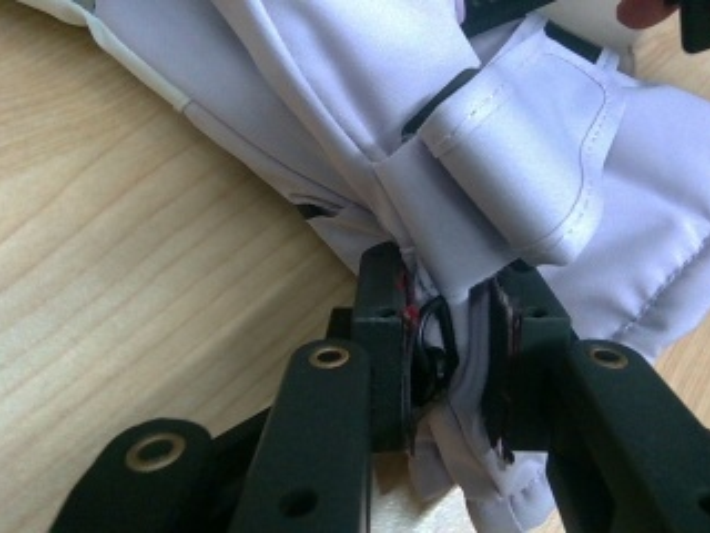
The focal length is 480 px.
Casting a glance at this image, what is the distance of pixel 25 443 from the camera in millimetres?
94

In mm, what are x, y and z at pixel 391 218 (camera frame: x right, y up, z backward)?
(7, 9, -90)

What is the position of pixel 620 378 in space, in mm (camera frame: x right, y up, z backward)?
(37, -16, -65)

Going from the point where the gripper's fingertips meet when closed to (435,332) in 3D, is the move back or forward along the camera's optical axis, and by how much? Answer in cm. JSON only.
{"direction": "back", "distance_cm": 2.1}

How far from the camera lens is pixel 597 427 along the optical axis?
59 millimetres

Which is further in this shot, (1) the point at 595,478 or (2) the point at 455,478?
(2) the point at 455,478

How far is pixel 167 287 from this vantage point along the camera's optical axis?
0.113 meters

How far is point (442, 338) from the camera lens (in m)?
0.090

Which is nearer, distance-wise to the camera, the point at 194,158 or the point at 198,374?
the point at 198,374

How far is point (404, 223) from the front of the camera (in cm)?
8.6

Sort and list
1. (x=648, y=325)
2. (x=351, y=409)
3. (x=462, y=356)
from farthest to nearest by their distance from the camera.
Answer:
(x=648, y=325), (x=462, y=356), (x=351, y=409)

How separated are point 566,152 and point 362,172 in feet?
0.119

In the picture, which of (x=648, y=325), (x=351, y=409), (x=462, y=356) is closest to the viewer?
(x=351, y=409)

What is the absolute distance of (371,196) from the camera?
91 millimetres

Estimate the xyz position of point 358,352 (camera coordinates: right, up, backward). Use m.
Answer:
(0.001, -0.013, -0.073)

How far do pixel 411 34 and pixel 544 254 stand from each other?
0.044m

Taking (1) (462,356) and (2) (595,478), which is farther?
(1) (462,356)

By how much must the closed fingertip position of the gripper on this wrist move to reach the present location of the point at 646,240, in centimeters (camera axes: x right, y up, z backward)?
(5.5, 1.3, -0.5)

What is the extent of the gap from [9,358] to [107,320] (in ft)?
0.058

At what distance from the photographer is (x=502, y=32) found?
0.101 metres

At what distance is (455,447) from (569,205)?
49mm

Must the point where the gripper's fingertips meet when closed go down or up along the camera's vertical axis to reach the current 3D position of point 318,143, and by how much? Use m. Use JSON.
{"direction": "up", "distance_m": 0.030}

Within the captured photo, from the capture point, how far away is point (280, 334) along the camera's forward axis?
11.6 cm

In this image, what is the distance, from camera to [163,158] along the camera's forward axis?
0.126 m

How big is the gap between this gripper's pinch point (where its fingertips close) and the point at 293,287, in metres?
0.036

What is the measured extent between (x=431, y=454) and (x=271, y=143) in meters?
0.070
